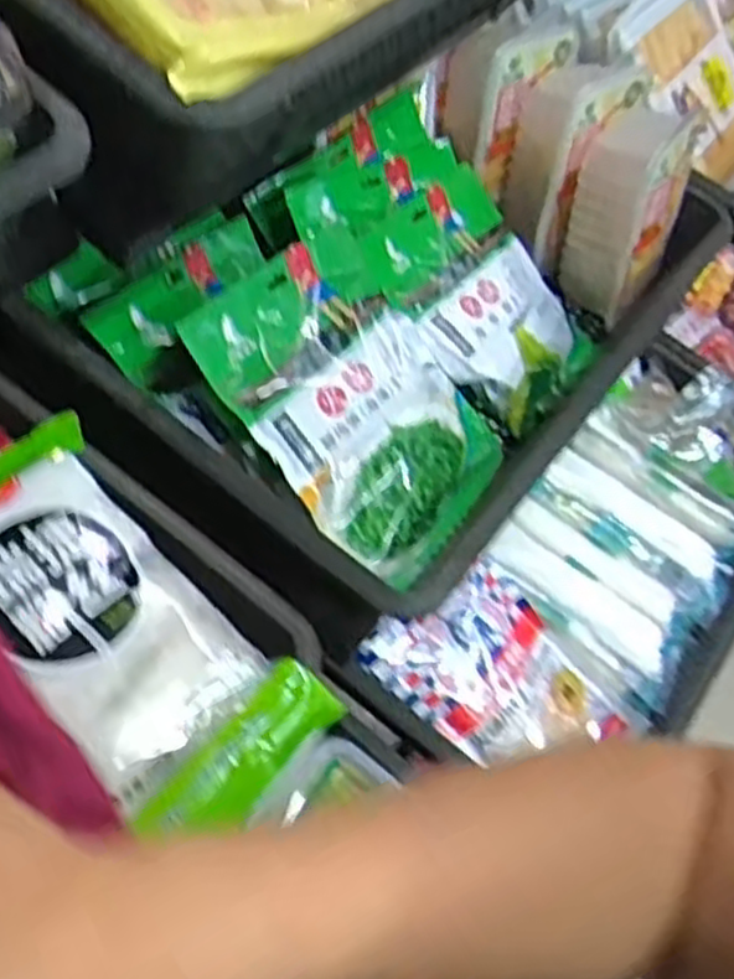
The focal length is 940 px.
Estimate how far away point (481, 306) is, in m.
0.81
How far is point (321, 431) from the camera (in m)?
0.66
